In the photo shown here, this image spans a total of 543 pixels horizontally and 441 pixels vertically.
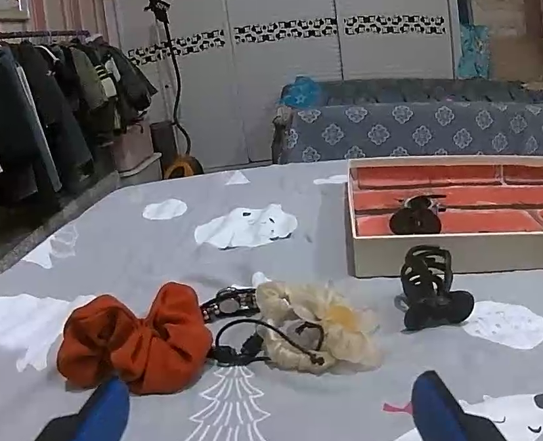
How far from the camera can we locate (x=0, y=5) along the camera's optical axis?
5.796 feet

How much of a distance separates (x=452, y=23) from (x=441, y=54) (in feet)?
1.06

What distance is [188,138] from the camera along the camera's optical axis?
11.290 ft

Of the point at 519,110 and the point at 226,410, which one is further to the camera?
the point at 519,110

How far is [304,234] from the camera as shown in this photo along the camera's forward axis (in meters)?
0.40

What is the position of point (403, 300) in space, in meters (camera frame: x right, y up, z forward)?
(0.094, -0.056, 0.274)

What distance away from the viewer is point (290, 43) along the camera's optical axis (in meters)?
3.27

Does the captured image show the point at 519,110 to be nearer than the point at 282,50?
Yes

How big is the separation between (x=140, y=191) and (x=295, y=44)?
3.08 metres

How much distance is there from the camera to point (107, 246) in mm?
426

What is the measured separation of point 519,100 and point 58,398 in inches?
117.05

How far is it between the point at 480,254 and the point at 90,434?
0.29m

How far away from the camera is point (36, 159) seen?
1.51 meters

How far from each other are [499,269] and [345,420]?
0.625 ft

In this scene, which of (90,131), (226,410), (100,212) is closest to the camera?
(226,410)

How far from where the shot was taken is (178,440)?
0.18 metres

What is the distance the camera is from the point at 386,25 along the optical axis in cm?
312.6

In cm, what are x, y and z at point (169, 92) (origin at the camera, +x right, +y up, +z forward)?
(-91.4, 117.4, 345.6)

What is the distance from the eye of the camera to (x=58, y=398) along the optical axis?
213mm

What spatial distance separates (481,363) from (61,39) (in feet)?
8.56

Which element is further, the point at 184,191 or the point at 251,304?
the point at 184,191

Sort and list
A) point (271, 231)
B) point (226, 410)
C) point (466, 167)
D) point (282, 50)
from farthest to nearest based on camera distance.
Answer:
point (282, 50) → point (466, 167) → point (271, 231) → point (226, 410)

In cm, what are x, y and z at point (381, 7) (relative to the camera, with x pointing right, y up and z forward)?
(93.6, 186.4, 306.9)
